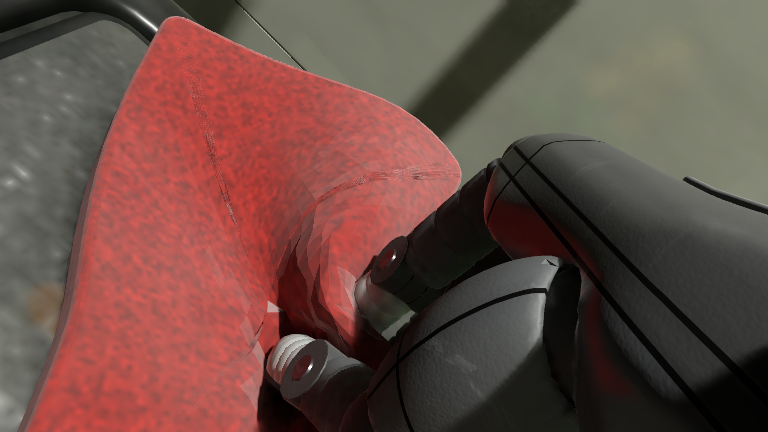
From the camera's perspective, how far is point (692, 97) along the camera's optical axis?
0.955 ft

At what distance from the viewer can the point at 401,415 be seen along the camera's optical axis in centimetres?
8.6

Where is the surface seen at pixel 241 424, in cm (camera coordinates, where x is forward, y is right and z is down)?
(12.4, -2.9, 4.3)

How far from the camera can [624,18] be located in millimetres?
280

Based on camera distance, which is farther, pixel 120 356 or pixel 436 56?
pixel 436 56

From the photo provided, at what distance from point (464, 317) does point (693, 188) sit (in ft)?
0.121

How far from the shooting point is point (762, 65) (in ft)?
0.913

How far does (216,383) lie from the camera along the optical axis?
0.125 m

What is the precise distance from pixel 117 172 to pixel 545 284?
105 millimetres

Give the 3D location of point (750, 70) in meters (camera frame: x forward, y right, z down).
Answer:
(0.280, 0.171, -0.068)

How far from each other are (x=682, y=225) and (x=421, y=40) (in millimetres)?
253

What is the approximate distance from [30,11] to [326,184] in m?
0.097

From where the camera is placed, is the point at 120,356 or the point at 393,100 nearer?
the point at 120,356

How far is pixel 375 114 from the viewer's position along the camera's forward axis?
0.573 ft

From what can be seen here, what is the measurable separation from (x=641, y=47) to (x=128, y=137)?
0.782 feet

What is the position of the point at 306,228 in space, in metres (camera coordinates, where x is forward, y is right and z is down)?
(0.148, -0.019, 0.003)

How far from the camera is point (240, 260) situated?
0.151m

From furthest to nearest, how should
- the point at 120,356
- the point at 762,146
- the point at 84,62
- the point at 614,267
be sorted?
the point at 762,146
the point at 84,62
the point at 120,356
the point at 614,267

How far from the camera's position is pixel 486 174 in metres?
0.123

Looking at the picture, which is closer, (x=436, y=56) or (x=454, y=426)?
(x=454, y=426)

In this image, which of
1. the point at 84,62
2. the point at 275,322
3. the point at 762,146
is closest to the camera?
the point at 275,322

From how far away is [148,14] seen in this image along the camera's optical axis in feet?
0.661

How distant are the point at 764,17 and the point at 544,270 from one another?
26.0cm
